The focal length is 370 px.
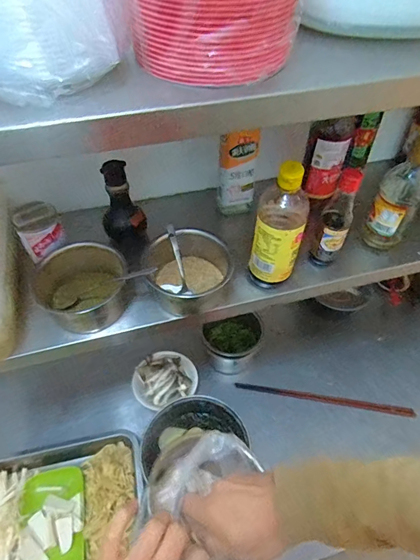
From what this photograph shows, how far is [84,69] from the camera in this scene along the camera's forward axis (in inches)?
12.32

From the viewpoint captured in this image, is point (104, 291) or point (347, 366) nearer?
point (104, 291)

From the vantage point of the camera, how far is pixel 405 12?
40.4 centimetres

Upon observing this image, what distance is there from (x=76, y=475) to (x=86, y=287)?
435 millimetres

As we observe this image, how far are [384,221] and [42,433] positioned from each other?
93.7 centimetres

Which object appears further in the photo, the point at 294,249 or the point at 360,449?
the point at 360,449

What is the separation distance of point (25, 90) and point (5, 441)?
0.91 meters

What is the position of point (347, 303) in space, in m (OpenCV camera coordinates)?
(0.363, 0.062, 0.986)

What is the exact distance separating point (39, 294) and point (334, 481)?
17.95 inches

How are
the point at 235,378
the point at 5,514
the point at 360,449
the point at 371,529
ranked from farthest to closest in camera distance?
the point at 235,378 → the point at 360,449 → the point at 5,514 → the point at 371,529

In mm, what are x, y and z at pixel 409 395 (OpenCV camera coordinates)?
(477, 276, 894)

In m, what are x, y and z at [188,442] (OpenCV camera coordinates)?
(-0.027, 0.203, 0.469)

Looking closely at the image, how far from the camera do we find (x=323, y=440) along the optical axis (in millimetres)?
805

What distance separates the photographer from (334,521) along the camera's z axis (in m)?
0.35

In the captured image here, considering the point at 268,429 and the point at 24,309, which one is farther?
the point at 268,429

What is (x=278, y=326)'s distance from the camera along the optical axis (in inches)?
39.82

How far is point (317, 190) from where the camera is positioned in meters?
0.69

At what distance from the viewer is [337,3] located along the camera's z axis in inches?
15.81

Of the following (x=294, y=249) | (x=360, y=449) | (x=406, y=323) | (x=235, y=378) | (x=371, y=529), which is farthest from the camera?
(x=406, y=323)

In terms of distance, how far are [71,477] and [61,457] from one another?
64 millimetres

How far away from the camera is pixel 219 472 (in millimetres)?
502

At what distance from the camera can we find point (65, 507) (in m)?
0.72

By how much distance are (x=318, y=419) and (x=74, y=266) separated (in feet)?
2.03
